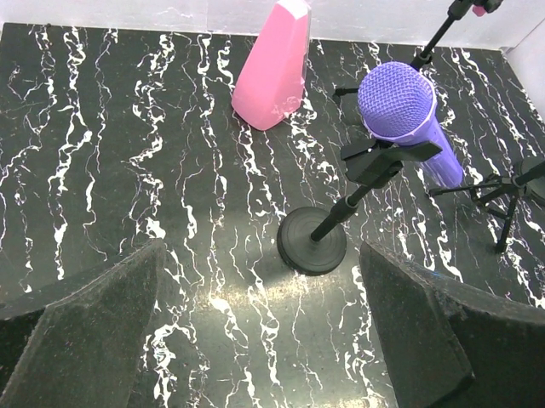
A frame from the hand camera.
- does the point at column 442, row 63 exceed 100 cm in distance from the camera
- No
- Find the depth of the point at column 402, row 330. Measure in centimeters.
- 10.5 cm
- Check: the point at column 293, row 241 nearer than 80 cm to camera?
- Yes
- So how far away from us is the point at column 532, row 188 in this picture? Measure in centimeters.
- 64.8 cm
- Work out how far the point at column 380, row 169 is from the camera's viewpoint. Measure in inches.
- 11.6 in
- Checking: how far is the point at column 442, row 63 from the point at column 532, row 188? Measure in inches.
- 13.6 in
